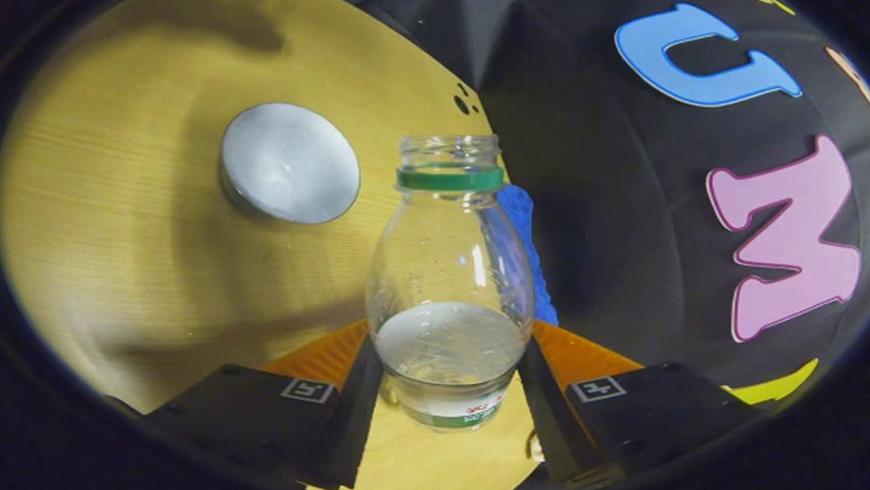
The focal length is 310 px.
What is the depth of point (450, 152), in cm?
8.8
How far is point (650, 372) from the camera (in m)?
0.073
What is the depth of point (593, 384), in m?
0.074
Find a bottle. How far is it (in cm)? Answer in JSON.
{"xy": [449, 282], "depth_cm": 9.4}
